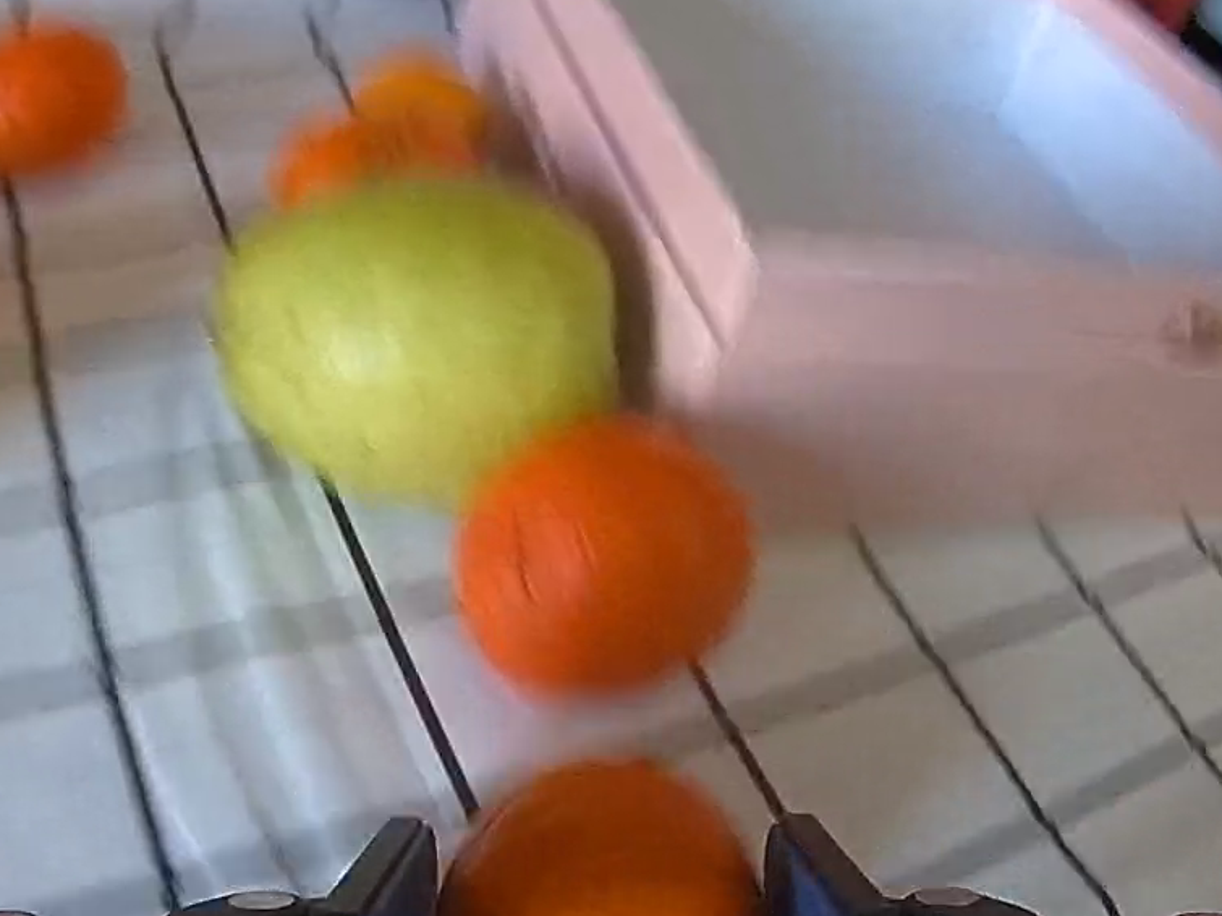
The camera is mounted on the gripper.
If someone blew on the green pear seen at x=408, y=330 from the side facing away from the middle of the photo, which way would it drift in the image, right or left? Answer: right
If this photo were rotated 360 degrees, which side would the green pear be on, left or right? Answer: left
